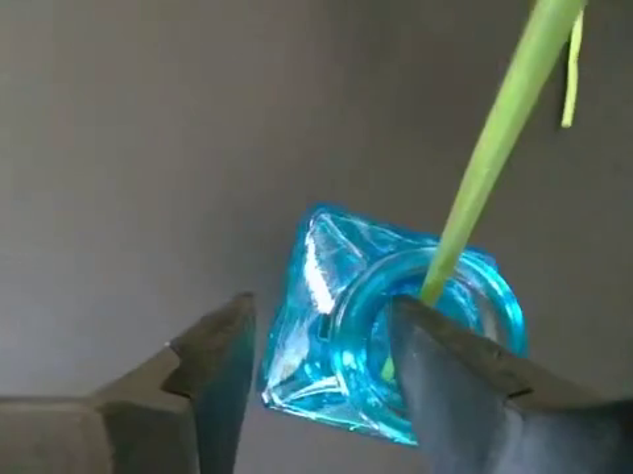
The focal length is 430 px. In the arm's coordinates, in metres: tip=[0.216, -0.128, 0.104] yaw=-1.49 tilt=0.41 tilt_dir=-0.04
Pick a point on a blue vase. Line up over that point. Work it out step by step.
Blue vase: at (359, 258)
Going straight down, the gripper lands at: (323, 312)
Error right in the picture ≈ 0.011 m
Error up in the picture ≈ 0.015 m
Picture right, in the arm's axes = (cos(yaw), sin(yaw)) = (cos(-1.49), sin(-1.49)) = (0.081, -0.997)
Picture up, in the arm's axes = (-sin(yaw), cos(yaw)) = (0.997, 0.081)
Move = error right × picture right + error up × picture up = 0.011 × (0.081, -0.997) + 0.015 × (0.997, 0.081) = (0.016, -0.010) m
New position = tip + move = (0.216, -0.128) + (0.016, -0.010) = (0.232, -0.138) m
Length of the move = √(0.016² + (-0.010)²) = 0.019 m
Lined up already (within 0.02 m)? 0.019 < 0.02, so yes
